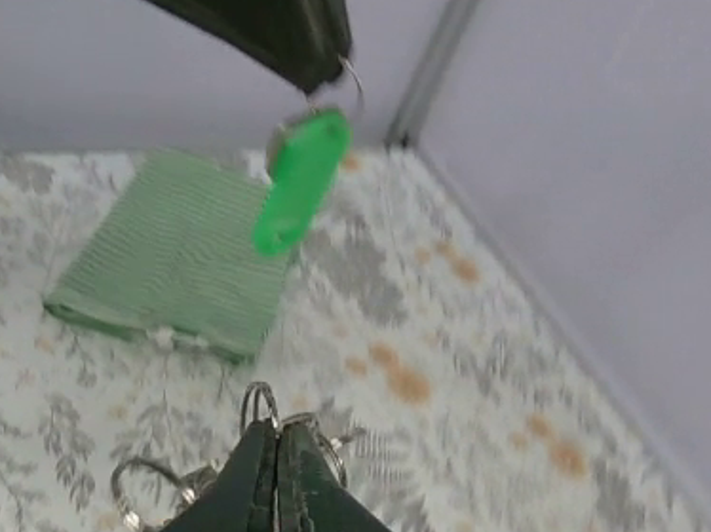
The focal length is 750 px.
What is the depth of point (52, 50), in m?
0.781
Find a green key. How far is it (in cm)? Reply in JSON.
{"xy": [305, 156], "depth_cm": 20.2}
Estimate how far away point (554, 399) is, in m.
0.776
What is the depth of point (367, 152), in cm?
98.7
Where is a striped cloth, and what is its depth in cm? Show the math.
Pixel: (173, 265)
Edges: (98, 231), (284, 279)
Apparent size = √((284 − 98)² + (279 − 231)²) = 192 px
Actual size ≈ 18.6 cm
Depth = focal length × actual size ÷ apparent size = 750 × 18.6 ÷ 192 = 72.7 cm
